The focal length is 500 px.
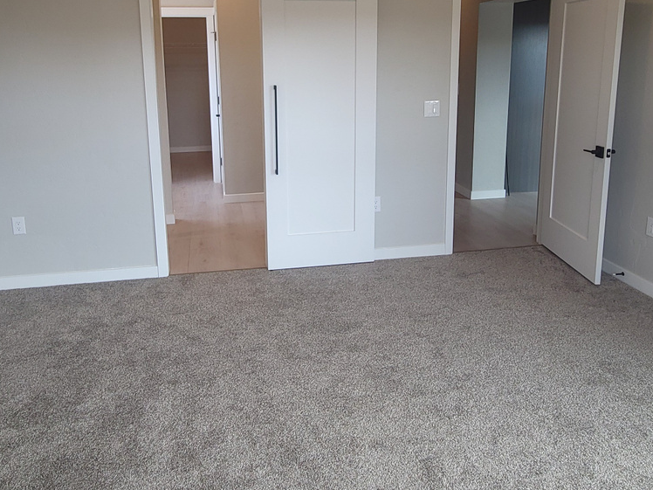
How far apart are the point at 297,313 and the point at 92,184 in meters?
1.55

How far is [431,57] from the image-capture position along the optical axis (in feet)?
10.9

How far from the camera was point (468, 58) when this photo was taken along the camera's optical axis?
16.3 ft

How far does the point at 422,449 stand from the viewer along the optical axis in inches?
82.5

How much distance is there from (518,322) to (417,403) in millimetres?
947

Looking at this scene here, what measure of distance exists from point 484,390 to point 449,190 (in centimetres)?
166

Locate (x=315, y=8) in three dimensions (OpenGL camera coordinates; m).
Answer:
(-0.07, 1.54, -3.01)

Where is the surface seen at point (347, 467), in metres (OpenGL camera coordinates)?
(0.07, -0.76, -2.01)

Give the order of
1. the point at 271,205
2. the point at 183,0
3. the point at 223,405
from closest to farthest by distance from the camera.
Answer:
1. the point at 223,405
2. the point at 271,205
3. the point at 183,0

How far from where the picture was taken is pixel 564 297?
3.24 metres

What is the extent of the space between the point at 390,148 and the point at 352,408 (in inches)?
73.4

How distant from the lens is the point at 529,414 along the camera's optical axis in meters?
2.28

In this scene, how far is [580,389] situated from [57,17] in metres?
3.37

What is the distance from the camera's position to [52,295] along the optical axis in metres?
3.19

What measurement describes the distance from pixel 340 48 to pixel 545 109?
165 cm

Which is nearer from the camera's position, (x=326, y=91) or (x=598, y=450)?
(x=598, y=450)

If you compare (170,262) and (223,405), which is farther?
(170,262)

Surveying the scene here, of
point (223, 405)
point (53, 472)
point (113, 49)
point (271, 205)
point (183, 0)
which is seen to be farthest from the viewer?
point (183, 0)

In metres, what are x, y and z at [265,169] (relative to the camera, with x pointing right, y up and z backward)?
(-0.42, 0.54, -3.33)

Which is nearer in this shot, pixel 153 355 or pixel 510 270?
pixel 153 355

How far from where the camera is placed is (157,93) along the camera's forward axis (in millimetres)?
3310

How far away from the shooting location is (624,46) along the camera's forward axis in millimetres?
3054

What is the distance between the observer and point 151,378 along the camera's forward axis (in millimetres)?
2470
